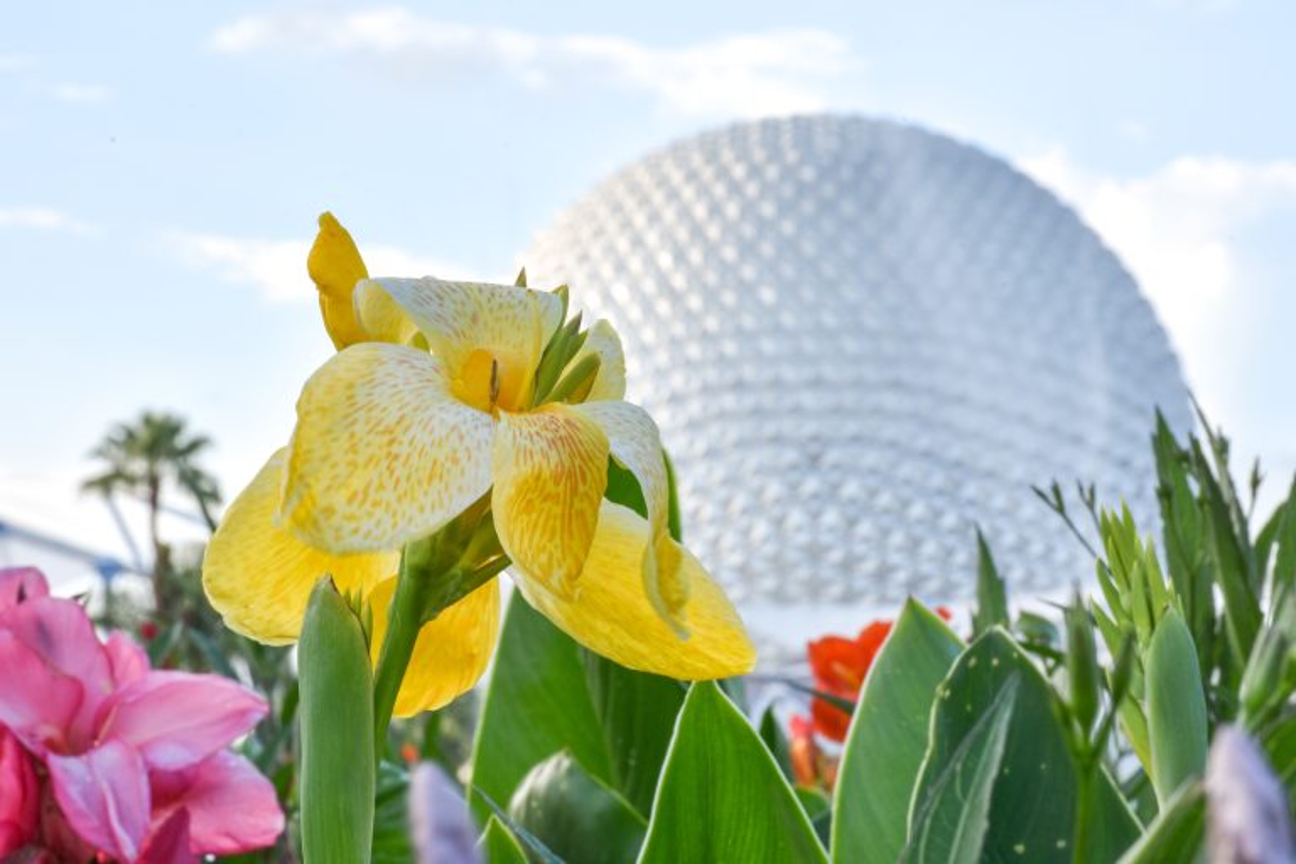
The green stem near (x=426, y=599) is at a depth of 0.484 m.
The camera sees the yellow canna flower near (x=456, y=453) at a depth of 0.476 m.
The yellow petal near (x=635, y=616) is roughly 0.029 m across.
